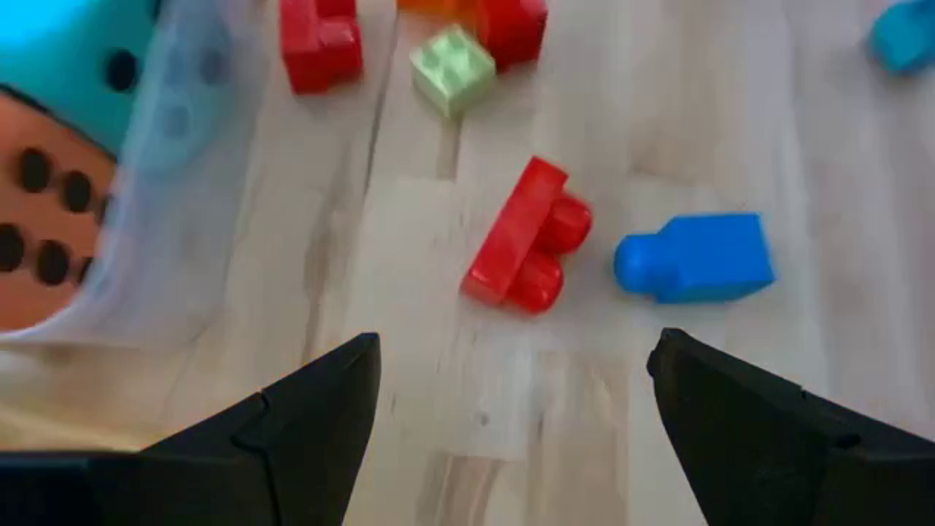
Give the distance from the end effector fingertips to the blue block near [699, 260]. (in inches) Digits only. 4.8
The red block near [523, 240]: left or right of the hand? right
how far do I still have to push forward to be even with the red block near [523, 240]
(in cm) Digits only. 9.3
